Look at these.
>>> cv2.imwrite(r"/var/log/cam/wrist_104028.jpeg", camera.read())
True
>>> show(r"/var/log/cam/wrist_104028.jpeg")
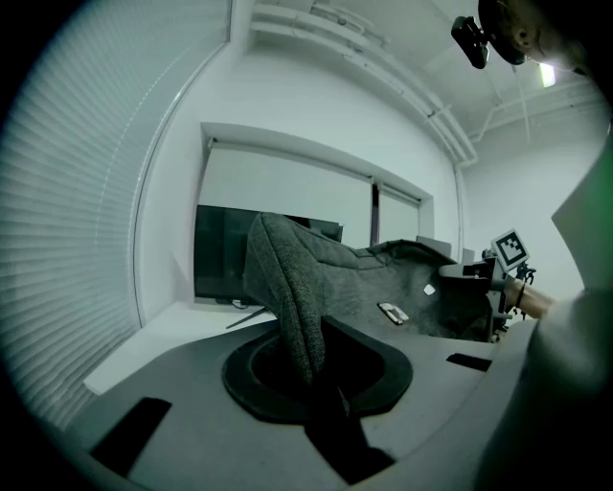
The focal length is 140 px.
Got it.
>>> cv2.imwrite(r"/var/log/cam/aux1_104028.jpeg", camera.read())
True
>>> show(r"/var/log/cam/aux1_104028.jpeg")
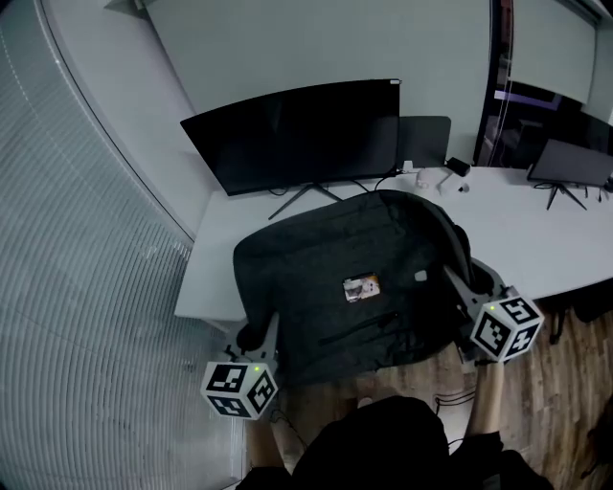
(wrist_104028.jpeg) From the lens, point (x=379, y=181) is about 1183 mm away.
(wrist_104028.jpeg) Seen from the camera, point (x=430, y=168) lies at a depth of 1292 mm.
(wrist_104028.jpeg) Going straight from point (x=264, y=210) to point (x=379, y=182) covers 1072 mm.
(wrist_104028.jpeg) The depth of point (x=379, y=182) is 1213 mm.
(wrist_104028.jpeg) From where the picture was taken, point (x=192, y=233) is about 754 mm away.
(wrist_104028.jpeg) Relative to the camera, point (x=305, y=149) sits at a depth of 887 mm.
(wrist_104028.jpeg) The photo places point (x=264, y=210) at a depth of 864 mm.
